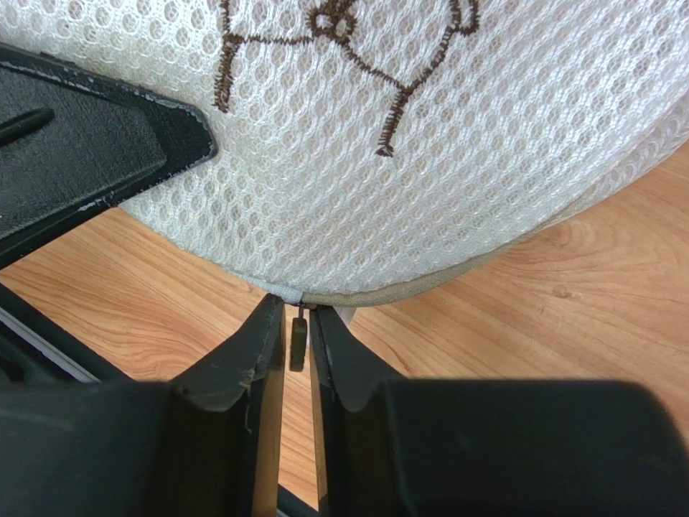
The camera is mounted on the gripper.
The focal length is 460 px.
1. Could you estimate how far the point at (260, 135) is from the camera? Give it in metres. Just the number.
0.112
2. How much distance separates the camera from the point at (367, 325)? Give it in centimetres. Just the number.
20.8
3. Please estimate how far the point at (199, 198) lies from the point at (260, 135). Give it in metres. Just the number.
0.024
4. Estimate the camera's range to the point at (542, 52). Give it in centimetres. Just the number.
10.5
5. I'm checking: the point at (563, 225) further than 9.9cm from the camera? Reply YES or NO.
YES
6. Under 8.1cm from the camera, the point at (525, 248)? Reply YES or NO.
NO
